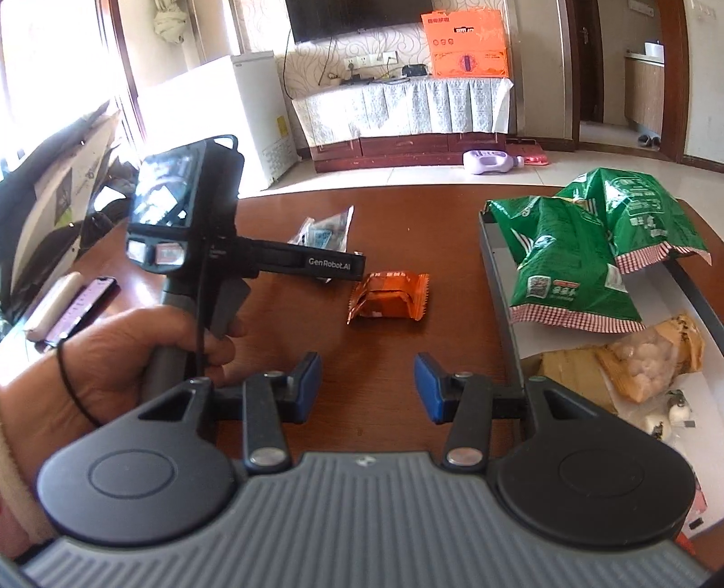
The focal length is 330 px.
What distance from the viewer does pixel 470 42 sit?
131.9 cm

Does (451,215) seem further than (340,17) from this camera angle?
No

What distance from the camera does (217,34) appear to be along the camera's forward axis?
5.996 ft

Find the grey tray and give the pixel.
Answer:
(502, 289)

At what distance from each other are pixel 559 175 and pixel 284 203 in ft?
5.19

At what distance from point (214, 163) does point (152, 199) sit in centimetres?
5.5

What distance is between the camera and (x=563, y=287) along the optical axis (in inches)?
7.46

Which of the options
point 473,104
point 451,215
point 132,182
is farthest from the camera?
point 473,104

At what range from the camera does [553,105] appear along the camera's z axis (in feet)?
5.60

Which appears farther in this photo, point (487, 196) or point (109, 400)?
point (487, 196)

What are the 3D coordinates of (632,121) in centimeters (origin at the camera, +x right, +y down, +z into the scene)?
(266.1, -156.6, 228.8)

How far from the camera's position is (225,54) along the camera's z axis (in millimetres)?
1937

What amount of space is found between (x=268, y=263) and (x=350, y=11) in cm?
215.2

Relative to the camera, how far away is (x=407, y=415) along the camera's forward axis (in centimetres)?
20.0

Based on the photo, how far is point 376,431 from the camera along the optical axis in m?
0.19

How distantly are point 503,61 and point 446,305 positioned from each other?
65.34 inches

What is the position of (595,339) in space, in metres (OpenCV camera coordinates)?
(0.168, 0.046, 0.203)

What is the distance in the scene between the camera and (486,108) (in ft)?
5.00
